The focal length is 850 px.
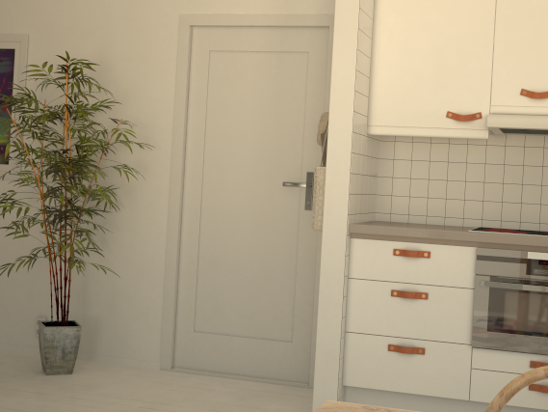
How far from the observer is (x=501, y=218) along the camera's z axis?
433cm

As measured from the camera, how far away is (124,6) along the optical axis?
502 cm

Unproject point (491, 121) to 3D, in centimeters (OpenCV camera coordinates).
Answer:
(100, -39, 387)

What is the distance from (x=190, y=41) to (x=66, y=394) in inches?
79.8

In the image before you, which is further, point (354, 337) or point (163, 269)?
point (163, 269)

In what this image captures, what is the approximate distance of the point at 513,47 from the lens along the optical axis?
157 inches

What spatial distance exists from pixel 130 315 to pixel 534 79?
2620mm

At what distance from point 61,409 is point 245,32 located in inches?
87.3

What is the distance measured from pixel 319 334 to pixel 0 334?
227 centimetres

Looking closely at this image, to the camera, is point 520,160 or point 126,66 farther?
point 126,66

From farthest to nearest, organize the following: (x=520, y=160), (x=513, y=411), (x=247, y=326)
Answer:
(x=247, y=326) > (x=520, y=160) > (x=513, y=411)

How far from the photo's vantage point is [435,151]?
14.5 ft

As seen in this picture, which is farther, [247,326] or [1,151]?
[1,151]

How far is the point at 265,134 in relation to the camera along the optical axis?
188 inches

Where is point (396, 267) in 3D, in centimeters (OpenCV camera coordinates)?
(57, 29, 394)

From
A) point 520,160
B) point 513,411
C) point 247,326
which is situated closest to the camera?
point 513,411

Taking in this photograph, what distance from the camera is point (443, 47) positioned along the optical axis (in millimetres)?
4086

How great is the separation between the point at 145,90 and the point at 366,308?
6.27 feet

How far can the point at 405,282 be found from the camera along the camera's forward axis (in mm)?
3929

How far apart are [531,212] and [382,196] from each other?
0.77m

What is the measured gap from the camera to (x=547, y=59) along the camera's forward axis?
393cm

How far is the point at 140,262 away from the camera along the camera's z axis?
16.4ft

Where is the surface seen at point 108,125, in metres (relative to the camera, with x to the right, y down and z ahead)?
(-0.97, -0.47, 5.06)
